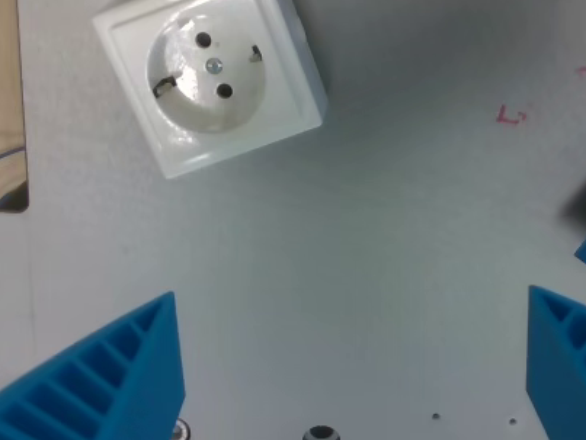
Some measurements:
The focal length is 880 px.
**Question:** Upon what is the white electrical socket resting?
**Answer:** A plain grey surface.

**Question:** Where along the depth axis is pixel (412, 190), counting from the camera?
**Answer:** 14.4 in

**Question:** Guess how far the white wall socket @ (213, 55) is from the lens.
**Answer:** 12.4 in

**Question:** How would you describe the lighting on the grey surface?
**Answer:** The lighting is soft and somewhat uneven, with a darker area towards the upper right.

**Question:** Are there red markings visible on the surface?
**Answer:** Yes, there are small red markings towards the upper right.

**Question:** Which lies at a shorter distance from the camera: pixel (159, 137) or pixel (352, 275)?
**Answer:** pixel (159, 137)

